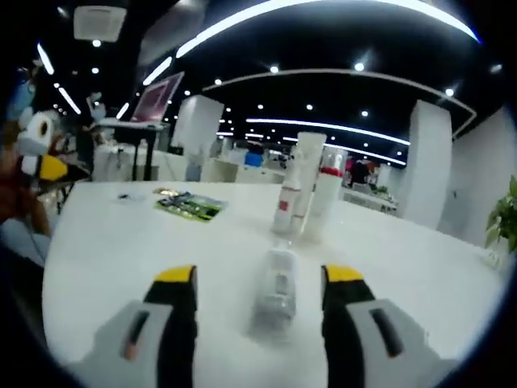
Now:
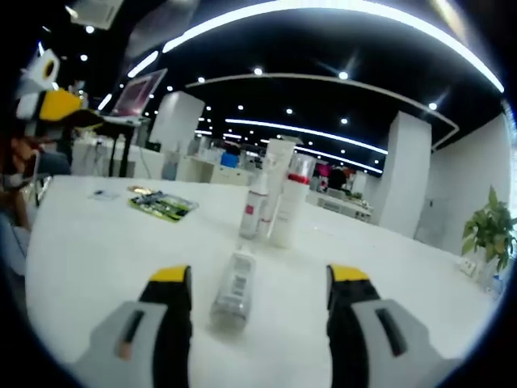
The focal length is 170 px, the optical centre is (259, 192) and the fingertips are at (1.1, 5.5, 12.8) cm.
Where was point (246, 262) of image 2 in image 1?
[285, 258]
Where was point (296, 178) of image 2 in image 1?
[329, 171]
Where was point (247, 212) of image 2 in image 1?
[281, 208]
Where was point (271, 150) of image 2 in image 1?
[302, 145]
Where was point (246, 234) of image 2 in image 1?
[280, 231]
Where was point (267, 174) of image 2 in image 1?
[300, 168]
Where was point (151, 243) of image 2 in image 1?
[182, 244]
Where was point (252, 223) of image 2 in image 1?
[286, 219]
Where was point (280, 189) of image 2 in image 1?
[313, 184]
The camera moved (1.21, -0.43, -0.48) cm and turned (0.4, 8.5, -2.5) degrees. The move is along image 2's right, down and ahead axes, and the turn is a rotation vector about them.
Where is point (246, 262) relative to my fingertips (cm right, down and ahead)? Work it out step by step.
Match in image 1: (285, 258)
Lens distortion: too large to triangulate
Depth by eye ≈ 16.6 cm
Right of the camera ≈ -1.3 cm
Down from the camera ≈ 7.2 cm
Offset = (right, down, depth) − fingertips = (-1.3, 7.2, 16.6) − (1.1, 5.5, 12.8) = (-2.4, 1.7, 3.8) cm
Would the fingertips close on that exact spot? no
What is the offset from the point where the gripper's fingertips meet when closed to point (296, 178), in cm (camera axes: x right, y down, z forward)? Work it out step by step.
Match in image 1: (329, 171)
Lens distortion: small
Corrected for the turn = (329, 171) rotated by (-0.4, -8.5, 2.5) degrees = (302, 176)
Parallax in x = 302 − 296 = 6 px, too small to triangulate
Depth by eye ≈ 27.5 cm
Right of the camera = (x − centre x) × depth ÷ focal length = (296 − 259) × 27.5 ÷ 170 = 6.0 cm
Down from the camera = (y − centre y) × depth ÷ focal length = (178 − 192) × 27.5 ÷ 170 = -2.3 cm
Offset = (right, down, depth) − fingertips = (6.0, -2.3, 27.5) − (1.1, 5.5, 12.8) = (4.9, -7.8, 14.7) cm
Would the fingertips close on that exact spot? no
